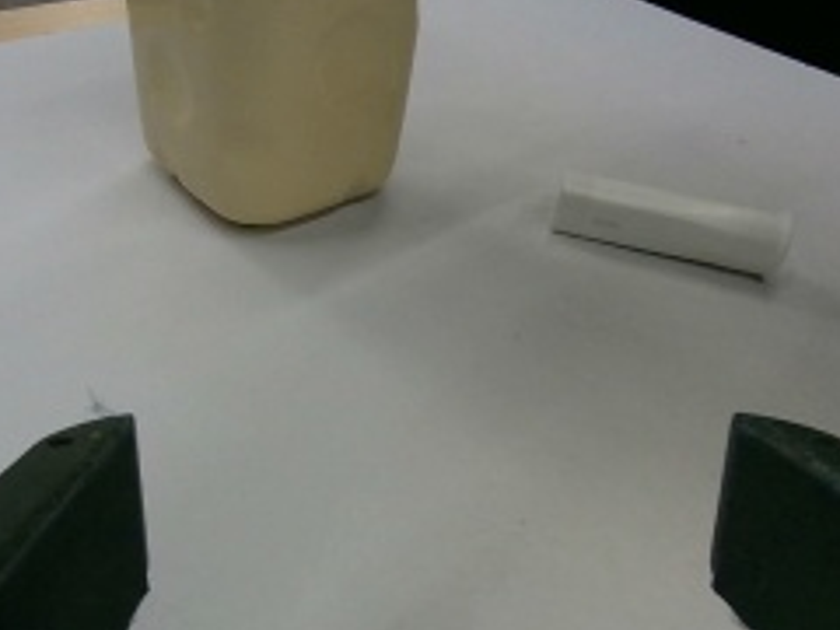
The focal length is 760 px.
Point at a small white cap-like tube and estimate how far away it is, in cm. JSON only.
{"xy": [677, 225], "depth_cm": 29.7}
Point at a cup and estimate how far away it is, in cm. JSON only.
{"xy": [274, 89], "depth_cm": 24.0}
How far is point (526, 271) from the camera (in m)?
0.29
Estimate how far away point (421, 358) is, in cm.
24.8
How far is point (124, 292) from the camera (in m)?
0.25
